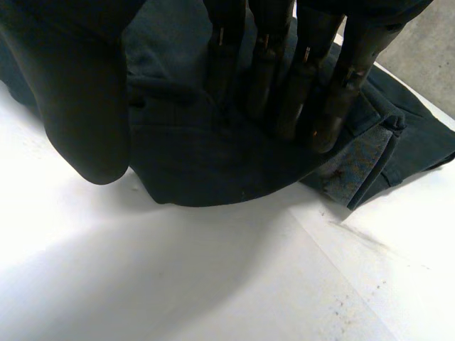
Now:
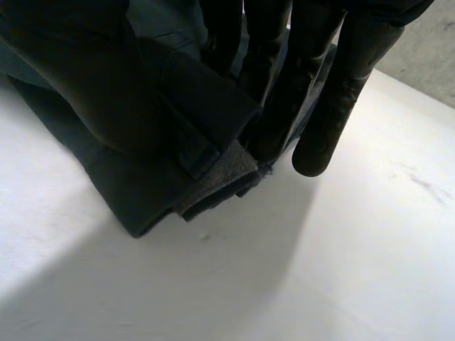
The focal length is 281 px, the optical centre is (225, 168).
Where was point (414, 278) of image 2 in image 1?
out of view
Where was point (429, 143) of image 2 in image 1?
out of view
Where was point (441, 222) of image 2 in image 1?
out of view
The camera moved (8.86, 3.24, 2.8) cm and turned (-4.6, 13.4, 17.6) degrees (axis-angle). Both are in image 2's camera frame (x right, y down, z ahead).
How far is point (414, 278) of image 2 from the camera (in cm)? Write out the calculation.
Match in image 1: out of view, so can't triangulate
Depth ≈ 14.2 cm
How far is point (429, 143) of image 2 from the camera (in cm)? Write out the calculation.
Match in image 1: out of view, so can't triangulate
Depth ≈ 30.2 cm
